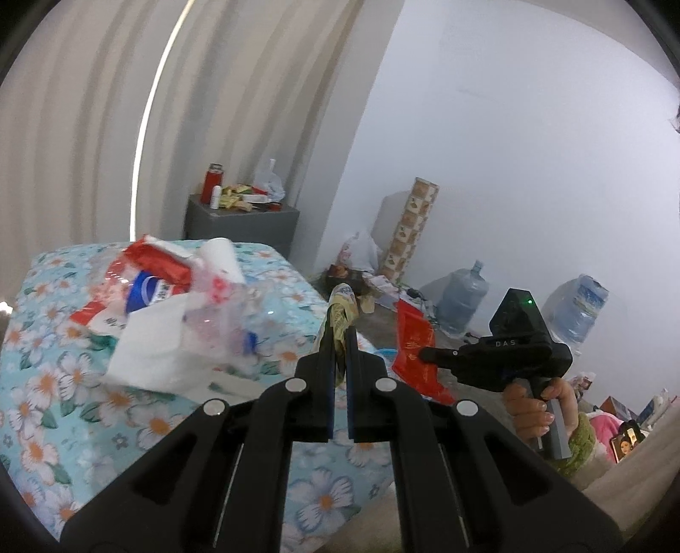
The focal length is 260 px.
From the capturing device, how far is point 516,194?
133.2cm

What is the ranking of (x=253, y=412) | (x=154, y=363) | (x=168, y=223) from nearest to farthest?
(x=253, y=412) → (x=154, y=363) → (x=168, y=223)

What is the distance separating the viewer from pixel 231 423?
0.061 metres

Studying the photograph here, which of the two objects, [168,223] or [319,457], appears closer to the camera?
[319,457]

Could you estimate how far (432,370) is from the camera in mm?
265

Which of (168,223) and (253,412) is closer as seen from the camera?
(253,412)

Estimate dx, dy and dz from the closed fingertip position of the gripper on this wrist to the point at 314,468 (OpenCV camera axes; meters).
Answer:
(-0.027, 0.161, 0.072)

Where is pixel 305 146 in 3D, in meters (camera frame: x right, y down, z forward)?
(-0.221, -0.771, 1.483)

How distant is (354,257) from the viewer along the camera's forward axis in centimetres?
168.9

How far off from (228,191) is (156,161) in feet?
1.313

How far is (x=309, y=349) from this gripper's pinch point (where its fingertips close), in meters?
0.254

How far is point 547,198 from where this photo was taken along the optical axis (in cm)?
121.9

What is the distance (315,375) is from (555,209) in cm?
181.0

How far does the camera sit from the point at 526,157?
123.9 centimetres

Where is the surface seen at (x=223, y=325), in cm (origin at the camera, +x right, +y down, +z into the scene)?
(-13.1, 6.0, 26.7)

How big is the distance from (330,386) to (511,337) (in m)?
0.231

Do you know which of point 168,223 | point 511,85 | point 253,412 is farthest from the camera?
point 511,85

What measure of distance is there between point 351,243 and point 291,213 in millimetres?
491

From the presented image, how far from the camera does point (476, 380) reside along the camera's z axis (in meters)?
0.273

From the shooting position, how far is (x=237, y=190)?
1182 millimetres

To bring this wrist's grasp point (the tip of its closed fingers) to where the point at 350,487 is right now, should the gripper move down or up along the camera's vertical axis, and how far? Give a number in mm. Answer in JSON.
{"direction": "down", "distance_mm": 178}

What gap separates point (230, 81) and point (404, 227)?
1.316 m

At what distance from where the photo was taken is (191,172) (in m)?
0.982

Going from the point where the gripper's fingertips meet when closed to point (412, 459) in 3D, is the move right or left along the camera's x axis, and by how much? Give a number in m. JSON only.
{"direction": "right", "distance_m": 0.017}

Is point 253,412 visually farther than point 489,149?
No

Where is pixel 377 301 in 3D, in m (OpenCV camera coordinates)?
(0.217, 0.184, 1.572)

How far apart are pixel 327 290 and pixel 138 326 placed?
52.65 inches
